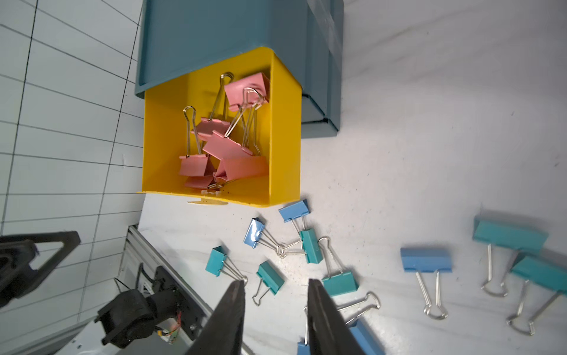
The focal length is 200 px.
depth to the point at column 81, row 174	51.5 cm
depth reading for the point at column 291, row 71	16.6 cm
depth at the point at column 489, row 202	23.2 cm
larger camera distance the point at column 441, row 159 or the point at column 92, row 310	the point at column 92, row 310
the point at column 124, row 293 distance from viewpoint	41.8 cm
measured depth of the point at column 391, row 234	28.0 cm
